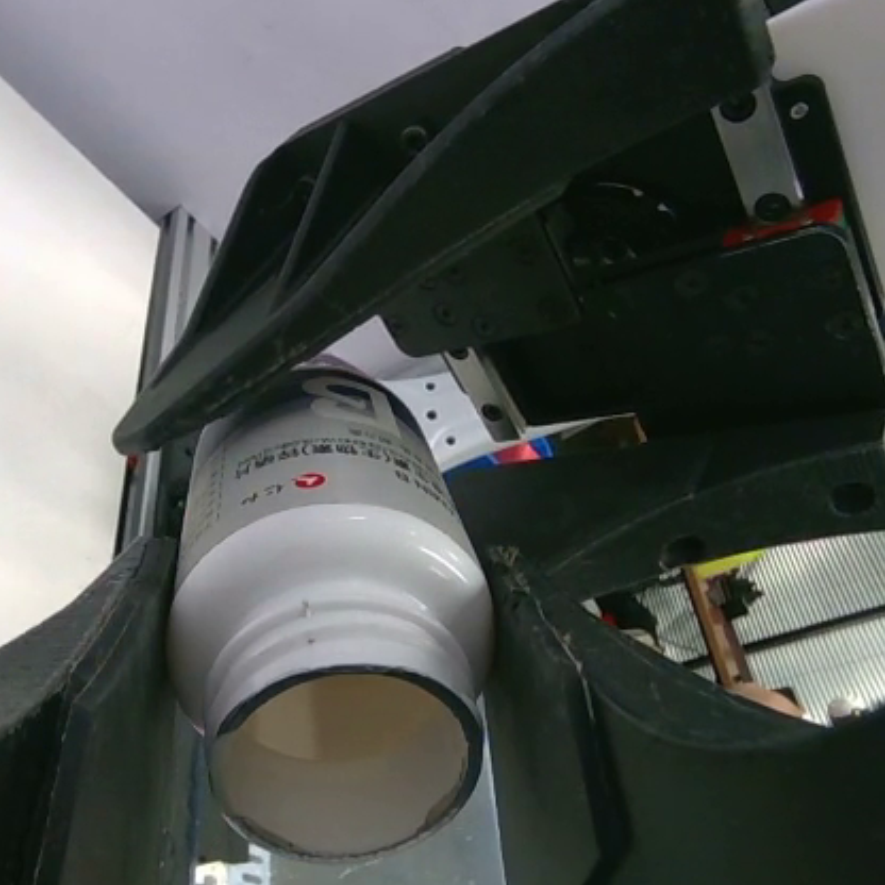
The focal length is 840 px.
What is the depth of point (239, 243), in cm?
17.2
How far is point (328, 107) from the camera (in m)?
0.66
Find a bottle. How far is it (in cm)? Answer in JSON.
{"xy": [332, 598], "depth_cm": 10.8}
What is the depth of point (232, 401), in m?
0.14
